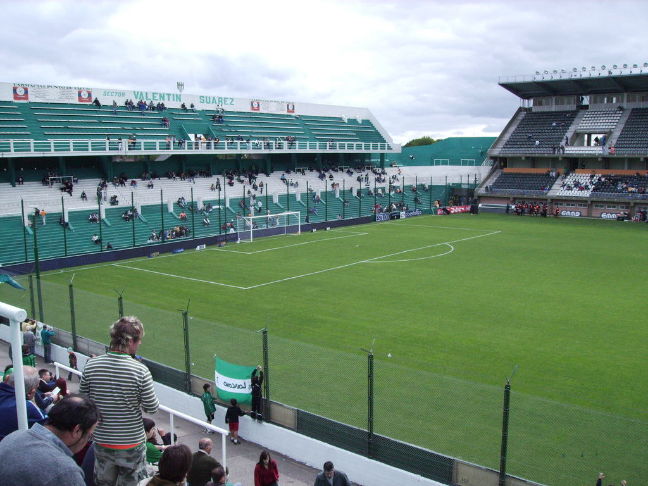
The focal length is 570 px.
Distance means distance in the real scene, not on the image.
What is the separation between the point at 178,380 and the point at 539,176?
55869mm

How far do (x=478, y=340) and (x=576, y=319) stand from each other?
4716 mm

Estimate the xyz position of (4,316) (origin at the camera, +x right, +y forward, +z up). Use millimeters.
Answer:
(-2038, 3627, -471)

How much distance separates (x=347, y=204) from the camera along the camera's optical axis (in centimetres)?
5481

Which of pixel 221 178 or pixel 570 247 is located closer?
pixel 570 247

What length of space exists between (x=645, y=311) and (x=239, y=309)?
14934mm

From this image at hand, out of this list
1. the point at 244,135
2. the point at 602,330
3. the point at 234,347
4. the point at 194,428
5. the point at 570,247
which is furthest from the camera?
the point at 244,135

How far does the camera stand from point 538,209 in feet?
188

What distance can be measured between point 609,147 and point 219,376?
55502mm

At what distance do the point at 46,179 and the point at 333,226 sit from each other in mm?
22193

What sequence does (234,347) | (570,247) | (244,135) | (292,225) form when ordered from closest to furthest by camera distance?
(234,347) < (570,247) < (292,225) < (244,135)

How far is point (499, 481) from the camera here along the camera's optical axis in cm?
855

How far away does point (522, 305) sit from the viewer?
21672 mm

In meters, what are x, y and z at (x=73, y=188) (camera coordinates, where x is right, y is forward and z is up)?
(-18.39, 41.75, 3.98)

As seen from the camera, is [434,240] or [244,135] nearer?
[434,240]

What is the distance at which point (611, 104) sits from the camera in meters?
61.4

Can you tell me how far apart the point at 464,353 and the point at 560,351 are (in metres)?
2.83

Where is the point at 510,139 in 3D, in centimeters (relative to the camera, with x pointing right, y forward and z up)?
(2141, 6506, 1185)

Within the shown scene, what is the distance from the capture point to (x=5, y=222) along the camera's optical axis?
3284 centimetres

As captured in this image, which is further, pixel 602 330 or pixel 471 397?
pixel 602 330

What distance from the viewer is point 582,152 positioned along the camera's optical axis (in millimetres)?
57562

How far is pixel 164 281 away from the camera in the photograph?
26.9 meters

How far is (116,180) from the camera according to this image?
145 ft
